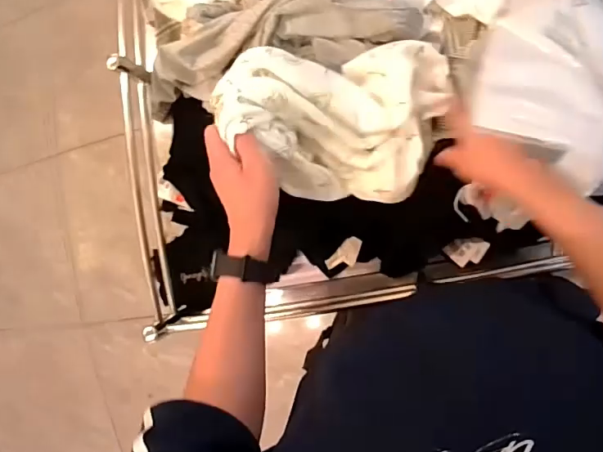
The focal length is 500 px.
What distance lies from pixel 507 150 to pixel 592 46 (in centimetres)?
15.5

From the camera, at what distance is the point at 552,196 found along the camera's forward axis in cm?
43.8

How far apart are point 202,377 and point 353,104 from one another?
34.3 centimetres

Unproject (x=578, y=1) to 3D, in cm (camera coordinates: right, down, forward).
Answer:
(30.8, -25.2, 46.0)

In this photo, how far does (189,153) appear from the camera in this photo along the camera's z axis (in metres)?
0.73

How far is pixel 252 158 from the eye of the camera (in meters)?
0.49

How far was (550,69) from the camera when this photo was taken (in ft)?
1.30

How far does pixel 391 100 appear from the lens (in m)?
0.58

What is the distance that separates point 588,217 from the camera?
1.307 ft

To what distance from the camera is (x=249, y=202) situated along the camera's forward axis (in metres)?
0.49

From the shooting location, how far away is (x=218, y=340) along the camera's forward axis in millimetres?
463

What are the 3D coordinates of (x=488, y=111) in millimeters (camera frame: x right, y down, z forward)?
(157, -97, 395)

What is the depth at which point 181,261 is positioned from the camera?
74.0cm

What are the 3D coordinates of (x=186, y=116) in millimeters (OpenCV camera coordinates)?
(-178, -165, 743)
